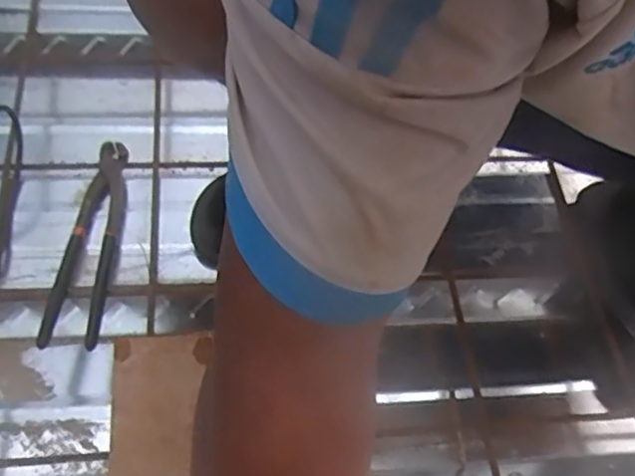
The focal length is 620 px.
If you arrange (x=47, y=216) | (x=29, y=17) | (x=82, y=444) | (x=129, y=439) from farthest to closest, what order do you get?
(x=29, y=17)
(x=47, y=216)
(x=82, y=444)
(x=129, y=439)

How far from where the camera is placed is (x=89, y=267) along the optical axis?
597mm

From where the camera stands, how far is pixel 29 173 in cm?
63.2

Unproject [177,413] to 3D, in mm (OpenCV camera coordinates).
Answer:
(-107, 135, 476)

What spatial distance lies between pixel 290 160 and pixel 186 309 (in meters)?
0.425

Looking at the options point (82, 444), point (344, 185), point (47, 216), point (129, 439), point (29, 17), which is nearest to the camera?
point (344, 185)

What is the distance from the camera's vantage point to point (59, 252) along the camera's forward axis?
0.600 metres

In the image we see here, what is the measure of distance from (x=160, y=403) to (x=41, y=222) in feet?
0.826

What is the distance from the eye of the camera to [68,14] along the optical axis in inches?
28.83

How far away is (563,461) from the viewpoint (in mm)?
582

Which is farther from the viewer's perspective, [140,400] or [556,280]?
[556,280]

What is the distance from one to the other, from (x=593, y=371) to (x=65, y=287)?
0.532 m

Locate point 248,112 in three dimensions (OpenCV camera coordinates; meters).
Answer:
(-0.025, -0.046, 0.226)

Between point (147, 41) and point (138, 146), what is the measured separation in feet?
0.450

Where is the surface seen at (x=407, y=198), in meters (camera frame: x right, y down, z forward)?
(0.032, -0.014, 0.218)

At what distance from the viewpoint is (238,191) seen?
25.4 cm

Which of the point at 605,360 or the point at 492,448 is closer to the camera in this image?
the point at 492,448

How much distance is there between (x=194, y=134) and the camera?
741 millimetres

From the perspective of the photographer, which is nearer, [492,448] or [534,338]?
[492,448]

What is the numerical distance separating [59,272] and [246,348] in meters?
0.376

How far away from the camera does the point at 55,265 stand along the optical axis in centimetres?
59.0

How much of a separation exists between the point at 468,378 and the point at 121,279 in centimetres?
36.0

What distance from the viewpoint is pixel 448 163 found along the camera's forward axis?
21.9 centimetres
